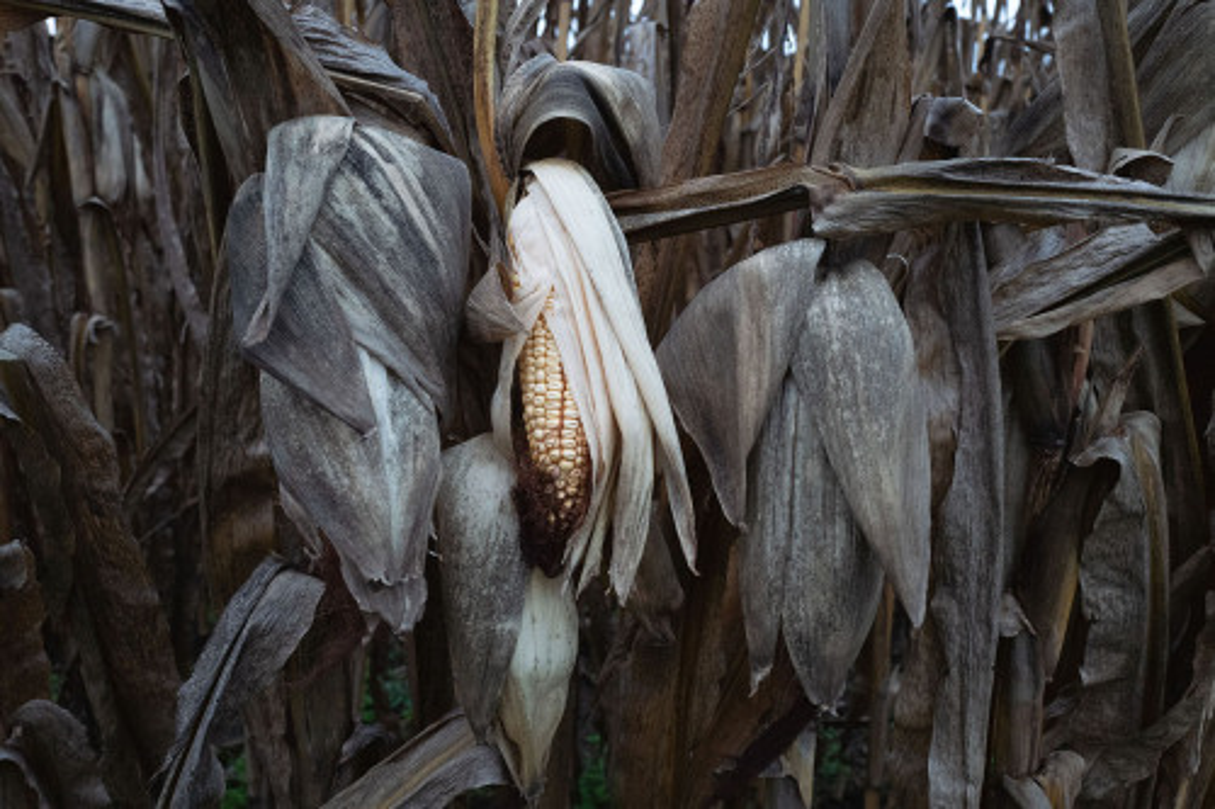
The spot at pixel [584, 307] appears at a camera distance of 35.1 inches.
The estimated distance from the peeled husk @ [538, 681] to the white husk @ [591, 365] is 6.8 inches.
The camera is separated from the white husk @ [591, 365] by 34.6 inches.
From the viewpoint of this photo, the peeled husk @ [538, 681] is 35.5 inches away.
